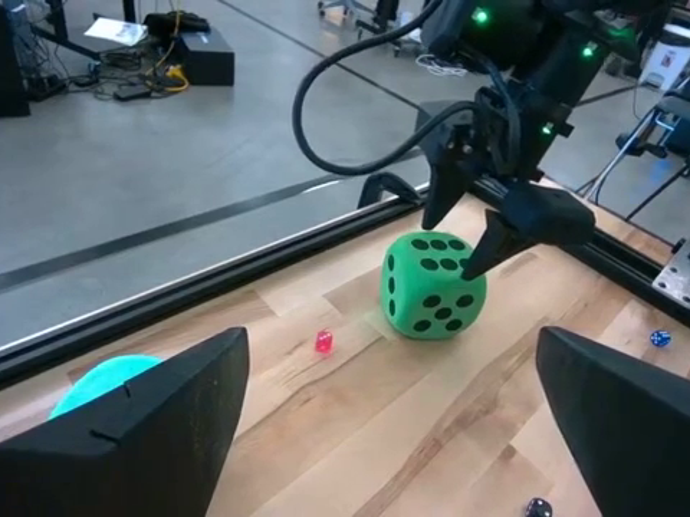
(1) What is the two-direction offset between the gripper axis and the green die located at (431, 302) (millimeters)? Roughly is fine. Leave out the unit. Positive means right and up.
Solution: [59, -123]
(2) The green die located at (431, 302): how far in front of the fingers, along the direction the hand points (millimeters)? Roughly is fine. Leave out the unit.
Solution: 291
